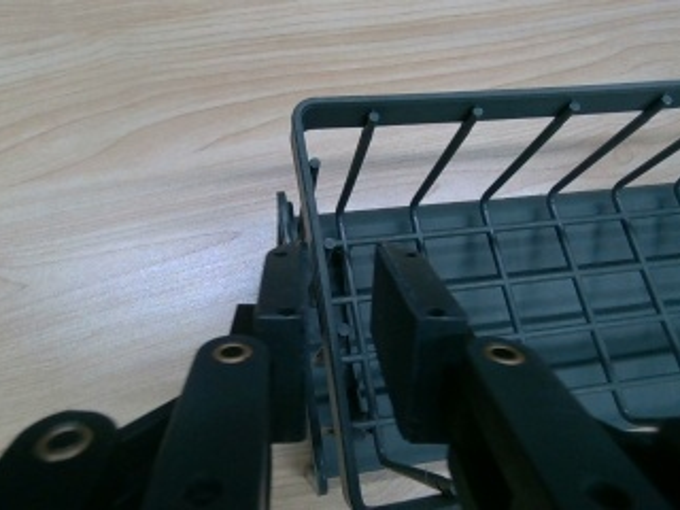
What's farther from the viewpoint: the surface at column 576, row 364 or the surface at column 453, row 168? The surface at column 453, row 168
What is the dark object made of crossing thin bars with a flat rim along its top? It is a wire rack or basket with a tray beneath it.
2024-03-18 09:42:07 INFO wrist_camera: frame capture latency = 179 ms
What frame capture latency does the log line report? 179 ms
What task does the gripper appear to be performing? The gripper appears to be grasping, or preparing to grasp, the rim at one end of a dark wire rack.
I'm trying to tell which is farther from the camera, the surface at column 94, row 387 or the surface at column 202, row 66. The surface at column 202, row 66
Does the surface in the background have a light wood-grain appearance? Yes, the surface has a light wood-grain appearance.
